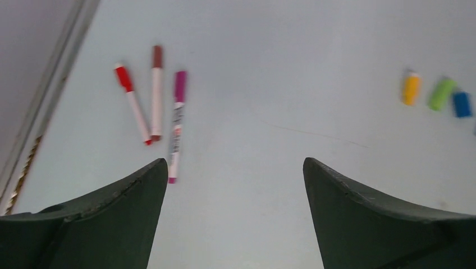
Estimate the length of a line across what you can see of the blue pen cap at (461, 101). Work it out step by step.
Physical size ≈ 3.3 cm
Edge pixels: (460, 90), (464, 116)
Apparent size = √((464 - 460)² + (116 - 90)²) = 26 px
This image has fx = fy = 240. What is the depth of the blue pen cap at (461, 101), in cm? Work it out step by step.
Distance from the camera = focal length × physical size / apparent size = 240 × 3.3 / 26 = 30.5 cm
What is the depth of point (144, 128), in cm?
29.5
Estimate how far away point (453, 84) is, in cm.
30.8
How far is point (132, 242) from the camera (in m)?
0.096
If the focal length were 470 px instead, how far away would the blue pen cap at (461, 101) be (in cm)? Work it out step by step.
Distance from the camera = focal length × physical size / apparent size = 470 × 3.3 / 26 = 59.7 cm
